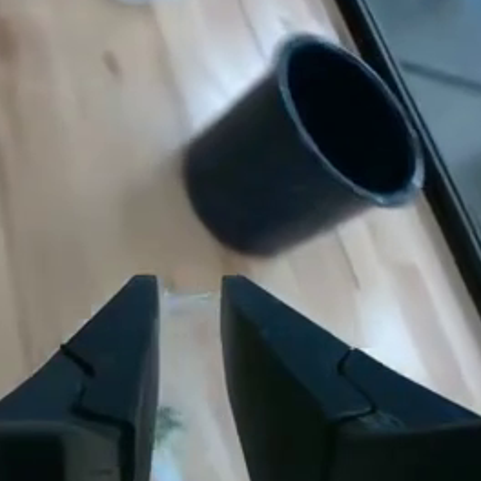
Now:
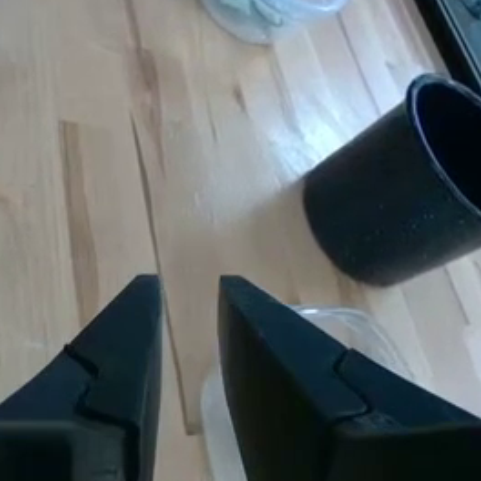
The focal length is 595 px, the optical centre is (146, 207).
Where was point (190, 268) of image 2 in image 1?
[50, 255]
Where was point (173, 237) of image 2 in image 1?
[31, 224]
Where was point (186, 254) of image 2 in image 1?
[45, 240]
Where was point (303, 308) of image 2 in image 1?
[179, 289]
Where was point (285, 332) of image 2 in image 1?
on the gripper
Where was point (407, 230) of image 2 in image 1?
[281, 201]
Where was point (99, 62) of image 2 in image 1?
out of view
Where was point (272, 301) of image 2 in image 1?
on the gripper
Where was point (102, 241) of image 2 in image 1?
out of view
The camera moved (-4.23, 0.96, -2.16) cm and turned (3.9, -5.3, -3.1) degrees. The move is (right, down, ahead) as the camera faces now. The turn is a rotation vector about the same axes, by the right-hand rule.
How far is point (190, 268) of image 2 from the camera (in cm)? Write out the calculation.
In image 1: (50, 255)
Lens distortion: small
With the camera's turn undone = (50, 255) rotated by (-3.9, 5.3, 3.1) degrees = (102, 292)
Disparity in x = 102 − 190 = -88 px
Pixels from centre = 102 − 146 = -44 px
Depth = (focal length × move right − pixels from centre × move ahead) / disparity = (595 × (-4.23) − (-44) × (-2.16)) / (-88) = (-2516.85 − 95.04) / (-88) = -2611.89 / (-88) = 29.7 cm
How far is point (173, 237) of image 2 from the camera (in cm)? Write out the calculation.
In image 1: (31, 224)
Lens distortion: small
With the camera's turn undone = (31, 224) rotated by (-3.9, 5.3, 3.1) degrees = (85, 259)
Disparity in x = 85 − 173 = -88 px
Pixels from centre = 85 − 146 = -61 px
Depth = (focal length × move right − pixels from centre × move ahead) / disparity = (595 × (-4.23) − (-61) × (-2.16)) / (-88) = (-2516.85 − 131.76) / (-88) = -2648.61 / (-88) = 30.1 cm
